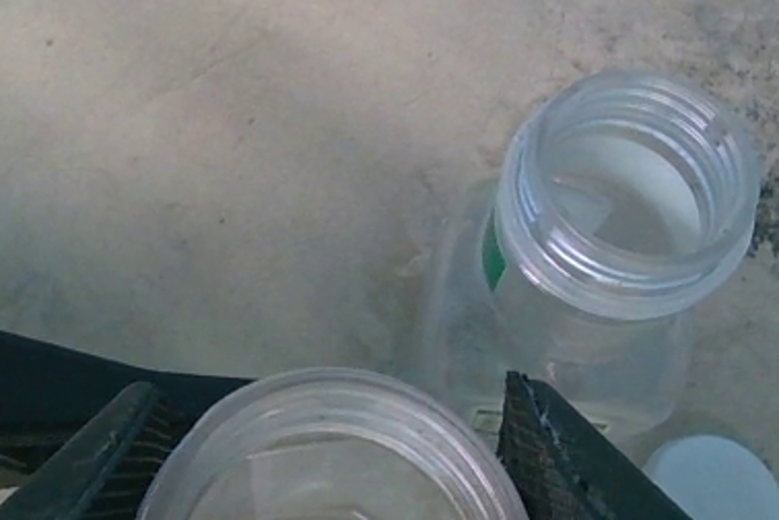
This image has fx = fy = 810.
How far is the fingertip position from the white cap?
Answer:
I estimate 7.9 inches.
